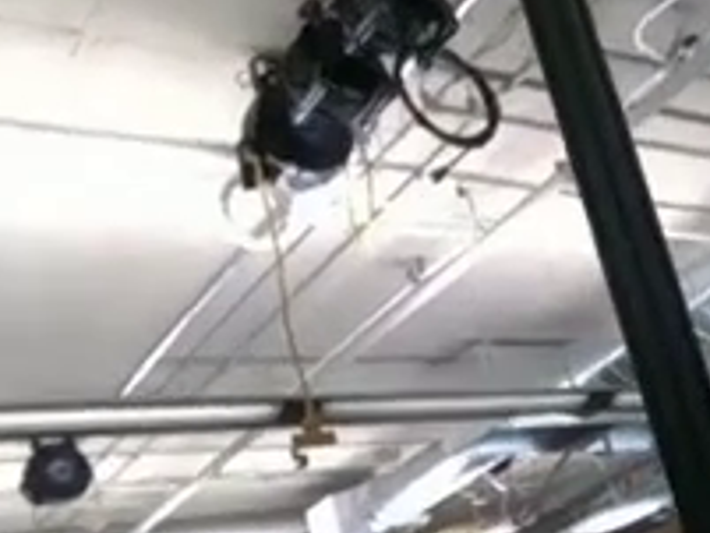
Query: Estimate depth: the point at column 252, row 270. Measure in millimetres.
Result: 4368 millimetres
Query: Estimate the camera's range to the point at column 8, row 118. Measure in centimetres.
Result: 351.0 centimetres
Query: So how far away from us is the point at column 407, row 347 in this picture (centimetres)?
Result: 498.8 centimetres
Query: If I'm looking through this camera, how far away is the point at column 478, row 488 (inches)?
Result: 204.4 inches
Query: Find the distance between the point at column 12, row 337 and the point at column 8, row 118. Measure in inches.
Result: 49.6 inches
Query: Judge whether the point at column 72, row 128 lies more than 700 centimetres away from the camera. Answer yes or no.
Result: no
